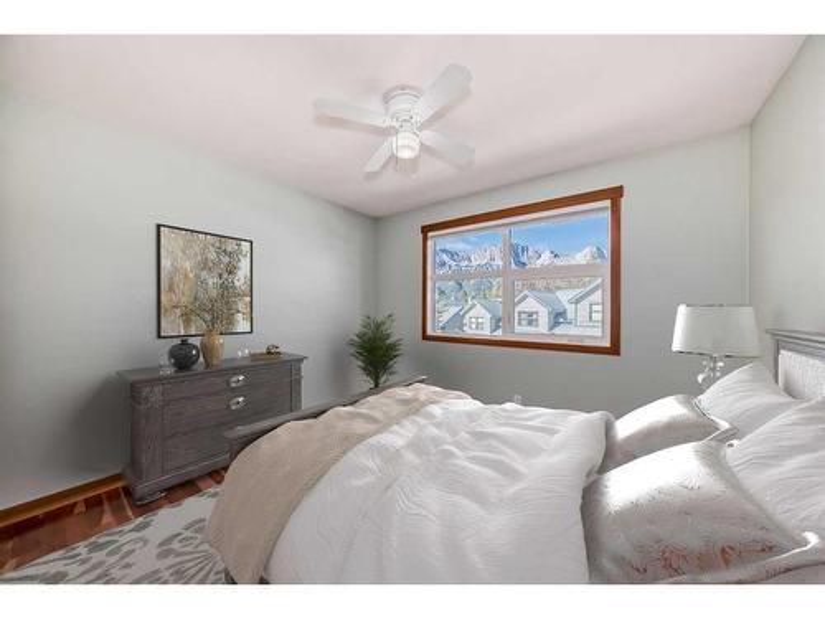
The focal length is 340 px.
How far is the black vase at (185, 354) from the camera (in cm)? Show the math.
Edge pixels: (183, 338), (183, 371)
Physical size ≈ 23.0 cm
Size in pixels = 371 - 338 = 33 px
Depth = focal length · physical size / size in pixels = 340 · 23.0 / 33 = 237.0 cm
